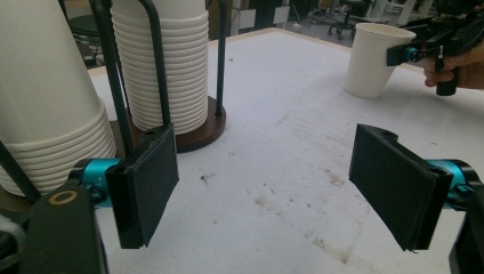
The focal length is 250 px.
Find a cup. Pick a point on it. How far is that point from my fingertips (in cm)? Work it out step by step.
Where the fingertips would meet: at (263, 153), depth: about 11.4 cm
Cup: at (377, 61), depth: about 32.8 cm
Ahead = object depth - fingertip depth = 32.8 - 11.4 = 21.4 cm
Right of the fingertips: about 17.0 cm
Down from the fingertips: about -10.8 cm
Distance = sqrt(ahead^2 + right^2 + down^2) = sqrt(21.4^2 + 17.0^2 + (-10.8)^2) = 29.4 cm
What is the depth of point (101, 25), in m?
0.142
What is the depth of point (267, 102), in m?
0.328
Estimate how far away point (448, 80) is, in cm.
34.8
